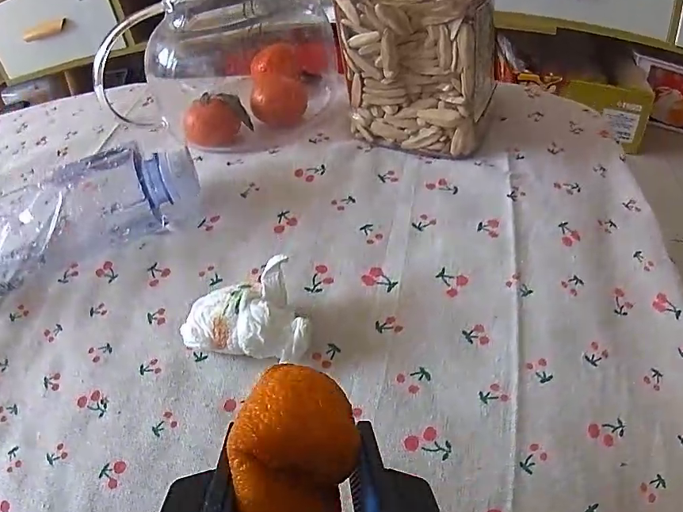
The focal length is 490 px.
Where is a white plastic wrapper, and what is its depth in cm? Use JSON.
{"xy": [247, 318], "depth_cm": 20.8}
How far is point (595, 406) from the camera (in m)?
0.183
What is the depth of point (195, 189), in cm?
27.7
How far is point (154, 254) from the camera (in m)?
0.280
